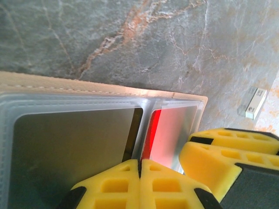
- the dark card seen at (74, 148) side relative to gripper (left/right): Left.
